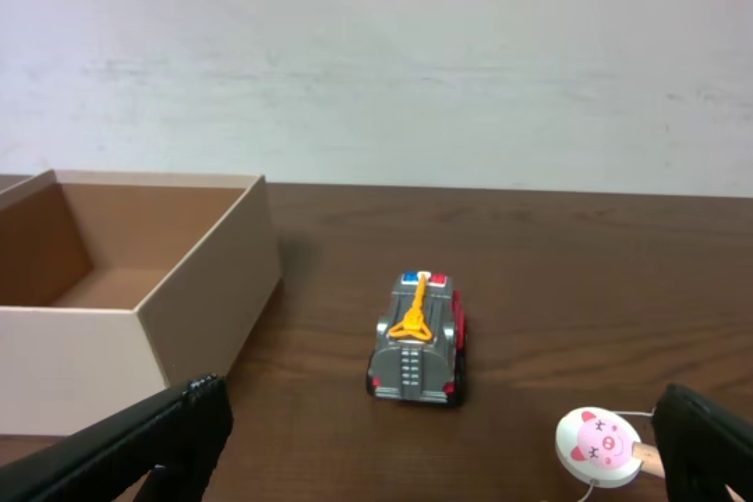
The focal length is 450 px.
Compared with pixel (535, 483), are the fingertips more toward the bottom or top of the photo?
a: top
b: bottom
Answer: a
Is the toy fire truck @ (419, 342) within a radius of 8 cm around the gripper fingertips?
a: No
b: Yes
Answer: a
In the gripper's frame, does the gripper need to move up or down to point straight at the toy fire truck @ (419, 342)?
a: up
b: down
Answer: b
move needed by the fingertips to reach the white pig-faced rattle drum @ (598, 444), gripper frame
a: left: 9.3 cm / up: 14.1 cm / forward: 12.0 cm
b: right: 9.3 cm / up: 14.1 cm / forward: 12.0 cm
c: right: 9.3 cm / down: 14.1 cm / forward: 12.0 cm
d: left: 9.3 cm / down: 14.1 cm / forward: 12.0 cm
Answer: c
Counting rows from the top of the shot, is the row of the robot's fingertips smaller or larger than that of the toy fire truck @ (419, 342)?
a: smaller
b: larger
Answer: b
